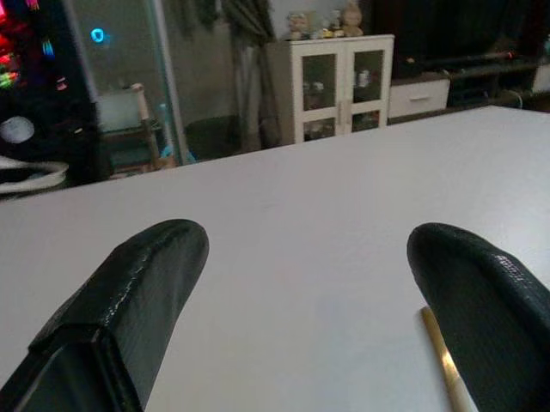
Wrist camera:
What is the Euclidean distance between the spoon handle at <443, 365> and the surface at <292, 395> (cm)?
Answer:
10.0
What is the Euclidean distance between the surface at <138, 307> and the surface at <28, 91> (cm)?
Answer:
97.6
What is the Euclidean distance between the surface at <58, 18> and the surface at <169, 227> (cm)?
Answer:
103.5
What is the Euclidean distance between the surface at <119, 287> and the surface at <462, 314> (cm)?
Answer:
7.3
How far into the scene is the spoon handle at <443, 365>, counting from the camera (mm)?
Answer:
225
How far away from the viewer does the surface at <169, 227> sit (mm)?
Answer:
89
